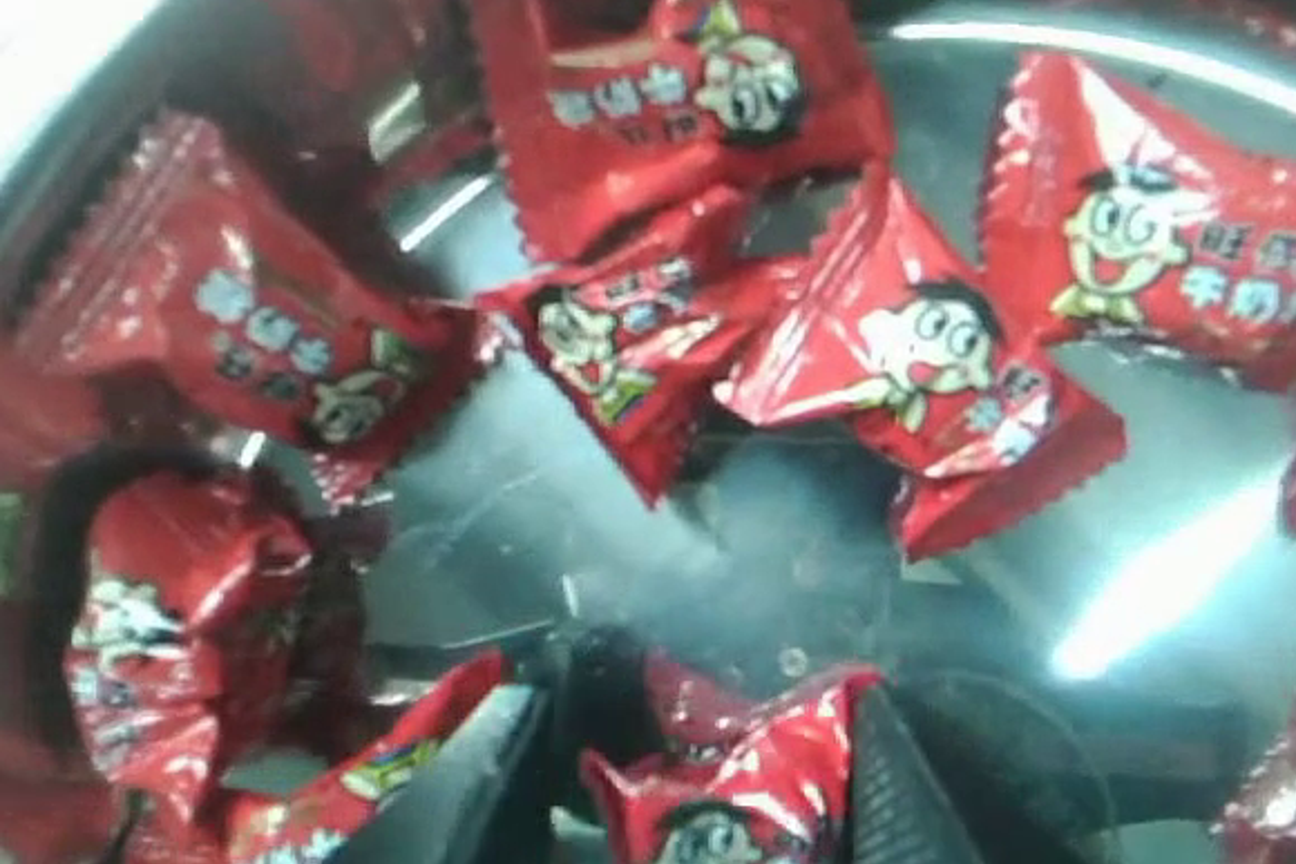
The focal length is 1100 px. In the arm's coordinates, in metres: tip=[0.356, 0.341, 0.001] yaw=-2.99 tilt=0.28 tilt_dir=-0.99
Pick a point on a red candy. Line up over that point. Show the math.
Red candy: pixel (1140, 228)
Spot straight below the gripper: (707, 766)
Gap right in the picture ~ 0.041 m
Gap up in the picture ~ 0.057 m
Picture right, in the arm's axes = (cos(yaw), sin(yaw)) = (cos(-2.99), sin(-2.99)) = (-0.989, -0.151)
Picture up, in the arm's axes = (-sin(yaw), cos(yaw)) = (0.151, -0.989)
Move = gap right * picture right + gap up * picture up = 0.041 * (-0.989, -0.151) + 0.057 * (0.151, -0.989) = (-0.032, -0.063) m
Target = tip + move = (0.356, 0.341) + (-0.032, -0.063) = (0.324, 0.278) m
Length of the move = sqrt((-0.032)**2 + (-0.063)**2) = 0.071 m
Lined up to begin with (within 0.02 m)? 0.071 >= 0.02, so no
